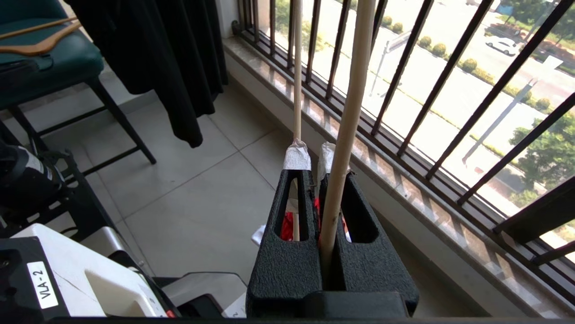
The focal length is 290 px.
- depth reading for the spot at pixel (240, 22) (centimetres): 147.4
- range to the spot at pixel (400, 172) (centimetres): 105.4
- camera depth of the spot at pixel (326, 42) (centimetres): 111.0
